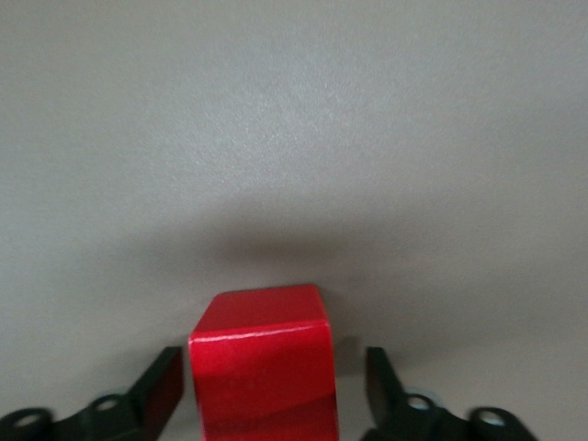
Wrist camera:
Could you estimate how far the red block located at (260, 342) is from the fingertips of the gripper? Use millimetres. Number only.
50
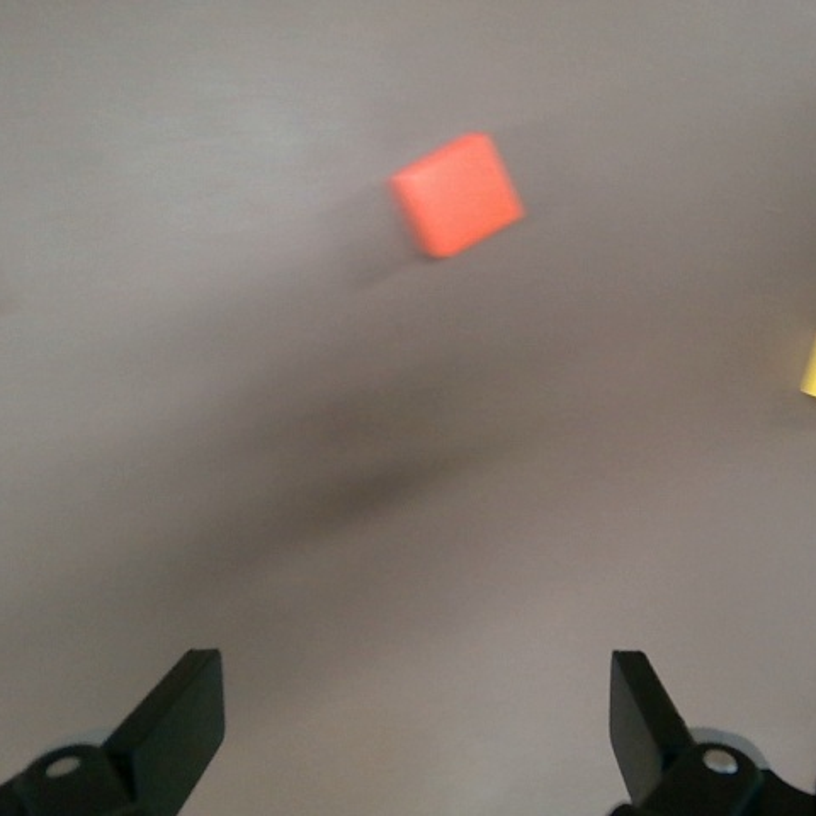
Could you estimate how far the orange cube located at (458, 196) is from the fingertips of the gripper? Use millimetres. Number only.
258
